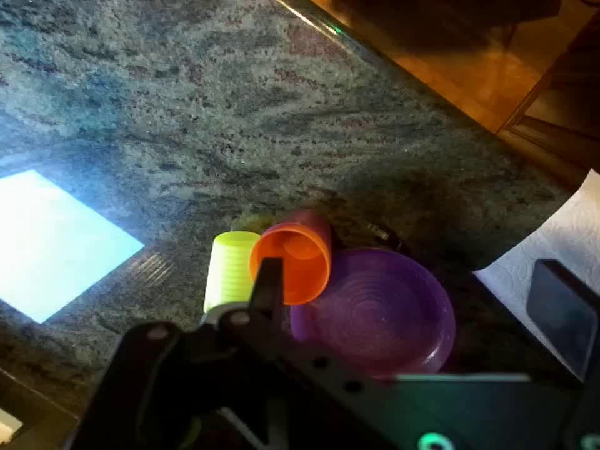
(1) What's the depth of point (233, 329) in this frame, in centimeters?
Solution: Maybe 11 centimeters.
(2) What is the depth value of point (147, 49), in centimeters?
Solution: 49 centimeters, roughly.
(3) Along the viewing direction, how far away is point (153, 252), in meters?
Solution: Close to 0.57 meters.
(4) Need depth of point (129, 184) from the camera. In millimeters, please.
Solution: Point (129, 184) sits about 544 millimeters away.
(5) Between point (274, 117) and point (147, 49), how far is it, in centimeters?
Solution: I'd say 15 centimeters.
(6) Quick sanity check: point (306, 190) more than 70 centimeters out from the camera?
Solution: nope
